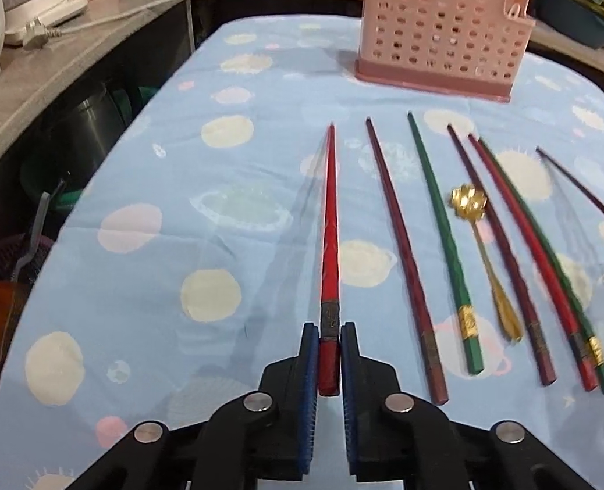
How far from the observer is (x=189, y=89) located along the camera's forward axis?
1.124ft

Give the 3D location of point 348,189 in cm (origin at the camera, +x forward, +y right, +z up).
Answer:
(25.0, 3.3, 3.9)

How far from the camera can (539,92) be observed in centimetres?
37.5

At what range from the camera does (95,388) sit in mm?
162

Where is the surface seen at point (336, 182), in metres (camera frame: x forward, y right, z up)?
(0.238, 0.023, 0.042)

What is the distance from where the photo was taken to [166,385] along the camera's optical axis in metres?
0.17

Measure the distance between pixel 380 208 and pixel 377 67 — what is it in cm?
19.6

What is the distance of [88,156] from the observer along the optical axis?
494 millimetres

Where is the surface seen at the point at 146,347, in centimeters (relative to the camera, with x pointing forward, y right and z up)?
(17.8, -8.6, -5.6)

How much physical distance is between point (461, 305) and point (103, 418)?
0.21 metres

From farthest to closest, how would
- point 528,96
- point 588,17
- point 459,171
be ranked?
point 588,17 → point 528,96 → point 459,171

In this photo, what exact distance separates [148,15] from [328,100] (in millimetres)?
282

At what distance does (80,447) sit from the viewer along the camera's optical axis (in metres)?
0.14

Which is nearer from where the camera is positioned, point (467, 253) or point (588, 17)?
point (467, 253)

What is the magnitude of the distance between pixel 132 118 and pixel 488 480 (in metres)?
0.73

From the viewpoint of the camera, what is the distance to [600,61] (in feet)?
1.63

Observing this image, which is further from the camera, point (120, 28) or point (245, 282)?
point (120, 28)

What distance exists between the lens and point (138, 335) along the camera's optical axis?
182mm

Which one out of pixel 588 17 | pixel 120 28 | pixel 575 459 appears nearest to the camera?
pixel 575 459

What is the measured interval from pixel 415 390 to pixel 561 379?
0.10m

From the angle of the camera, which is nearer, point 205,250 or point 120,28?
point 205,250

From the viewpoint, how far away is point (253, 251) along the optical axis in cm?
21.7

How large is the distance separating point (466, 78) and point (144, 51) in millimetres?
598
